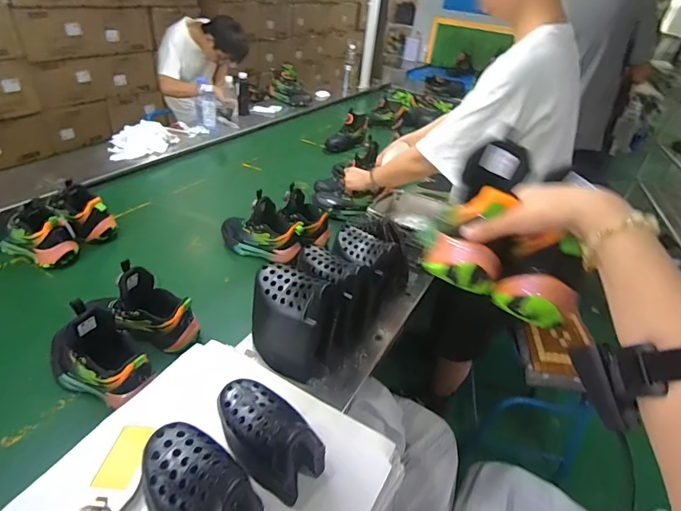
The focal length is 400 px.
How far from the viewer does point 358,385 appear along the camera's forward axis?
27.61 inches

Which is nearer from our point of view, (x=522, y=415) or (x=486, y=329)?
(x=486, y=329)

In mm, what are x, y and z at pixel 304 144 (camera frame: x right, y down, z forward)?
(-145, -449, 1595)

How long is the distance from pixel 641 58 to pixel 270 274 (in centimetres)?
169.3

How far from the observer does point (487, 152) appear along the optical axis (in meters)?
0.483

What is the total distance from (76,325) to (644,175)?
267.2cm

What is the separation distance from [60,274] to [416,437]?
0.898 m

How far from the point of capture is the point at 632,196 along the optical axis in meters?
2.308

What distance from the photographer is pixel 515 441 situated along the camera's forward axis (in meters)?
1.441

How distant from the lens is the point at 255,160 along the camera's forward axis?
1458mm

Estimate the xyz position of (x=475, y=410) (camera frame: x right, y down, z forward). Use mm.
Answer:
(443, 511, 1300)

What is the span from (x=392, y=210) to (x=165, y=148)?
2.836 ft

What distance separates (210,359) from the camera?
66.3 cm

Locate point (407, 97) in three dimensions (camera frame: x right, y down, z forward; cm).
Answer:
(36.9, -86.5, 216.3)

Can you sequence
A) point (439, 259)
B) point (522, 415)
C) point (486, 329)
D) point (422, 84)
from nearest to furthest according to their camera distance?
1. point (439, 259)
2. point (486, 329)
3. point (522, 415)
4. point (422, 84)

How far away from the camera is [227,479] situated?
0.393 meters

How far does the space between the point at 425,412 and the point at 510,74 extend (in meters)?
0.798

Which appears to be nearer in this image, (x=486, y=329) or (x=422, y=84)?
(x=486, y=329)

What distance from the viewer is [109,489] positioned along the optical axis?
0.478m

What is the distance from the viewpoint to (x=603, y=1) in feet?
4.495

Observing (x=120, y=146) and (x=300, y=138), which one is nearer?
(x=120, y=146)

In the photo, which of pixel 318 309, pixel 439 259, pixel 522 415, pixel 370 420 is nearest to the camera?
pixel 439 259

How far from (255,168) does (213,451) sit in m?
1.142
